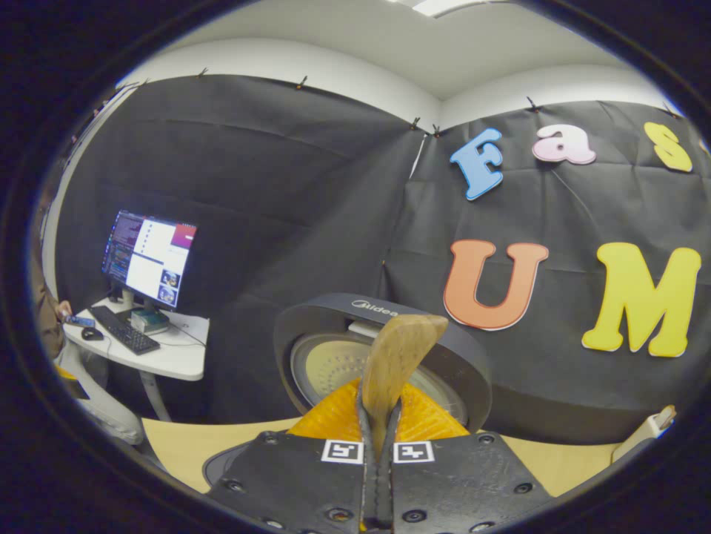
Q: Straight-line distance, pixel 524,331 to pixel 275,229?
Options: 93.6cm | 35.9cm | 57.9cm
A: 93.6cm
Q: Check whether the distance from the camera to pixel 275,229 exceeds 200cm.
Options: No | Yes
A: No
Q: What distance separates pixel 198,175 from the camera?
Options: 87.8cm | 28.9cm | 50.3cm | 16.5cm
A: 87.8cm
